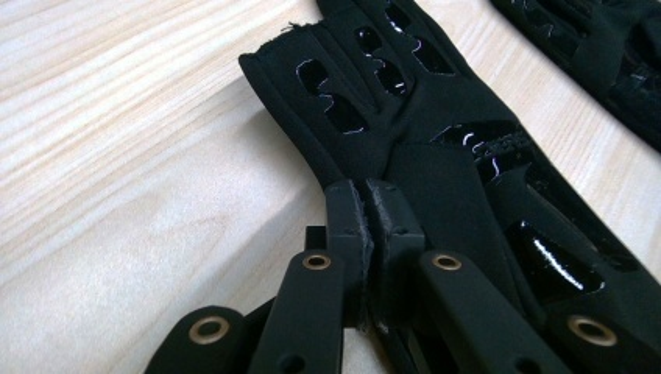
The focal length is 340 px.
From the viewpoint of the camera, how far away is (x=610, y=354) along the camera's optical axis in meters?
0.05

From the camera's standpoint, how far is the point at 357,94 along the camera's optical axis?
0.385 feet

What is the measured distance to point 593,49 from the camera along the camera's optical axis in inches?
6.86

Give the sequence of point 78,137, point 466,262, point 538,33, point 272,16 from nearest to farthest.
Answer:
point 466,262 < point 78,137 < point 272,16 < point 538,33

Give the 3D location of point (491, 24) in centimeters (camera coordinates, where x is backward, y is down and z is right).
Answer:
(-17.9, -8.7, 8.6)

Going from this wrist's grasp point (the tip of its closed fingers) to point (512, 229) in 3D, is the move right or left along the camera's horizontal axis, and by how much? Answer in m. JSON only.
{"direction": "right", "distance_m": 0.046}

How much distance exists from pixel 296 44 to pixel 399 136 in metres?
0.05

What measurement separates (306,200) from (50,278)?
79 millimetres

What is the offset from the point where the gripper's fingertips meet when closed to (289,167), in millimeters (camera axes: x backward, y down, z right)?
(-10, -15, -25)

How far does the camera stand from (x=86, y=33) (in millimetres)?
130

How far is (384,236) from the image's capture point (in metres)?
0.08

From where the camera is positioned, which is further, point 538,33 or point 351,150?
point 538,33

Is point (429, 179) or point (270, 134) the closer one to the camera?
point (429, 179)

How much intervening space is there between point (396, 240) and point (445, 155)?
0.05m

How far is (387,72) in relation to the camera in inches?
5.11

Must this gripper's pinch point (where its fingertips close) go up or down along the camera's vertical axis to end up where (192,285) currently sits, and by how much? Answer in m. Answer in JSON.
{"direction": "down", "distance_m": 0.023}

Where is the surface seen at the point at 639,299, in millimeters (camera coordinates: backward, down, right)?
(-96, 32, 88)

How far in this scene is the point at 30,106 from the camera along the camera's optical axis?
115mm

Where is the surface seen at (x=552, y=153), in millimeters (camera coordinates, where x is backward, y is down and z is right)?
(-151, -15, 100)

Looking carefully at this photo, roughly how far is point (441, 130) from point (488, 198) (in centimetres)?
2.9

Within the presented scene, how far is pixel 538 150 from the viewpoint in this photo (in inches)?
5.04

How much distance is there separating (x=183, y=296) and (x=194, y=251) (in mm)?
14

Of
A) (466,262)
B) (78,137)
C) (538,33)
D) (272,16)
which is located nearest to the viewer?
(466,262)

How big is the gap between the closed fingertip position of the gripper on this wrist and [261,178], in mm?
37

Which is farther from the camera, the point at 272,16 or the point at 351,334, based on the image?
the point at 272,16

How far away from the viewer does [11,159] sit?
107 mm

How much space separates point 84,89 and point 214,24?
0.06 m
